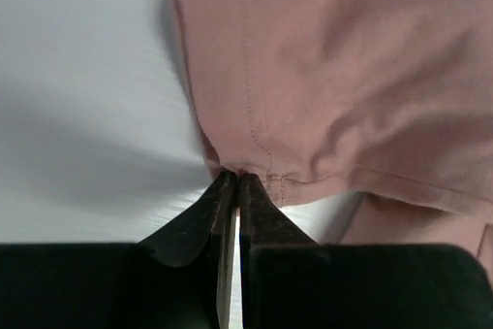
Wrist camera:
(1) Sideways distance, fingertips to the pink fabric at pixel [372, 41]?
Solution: Right: 5.4 cm.
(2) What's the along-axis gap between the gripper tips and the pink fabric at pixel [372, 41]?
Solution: 4.4 cm.
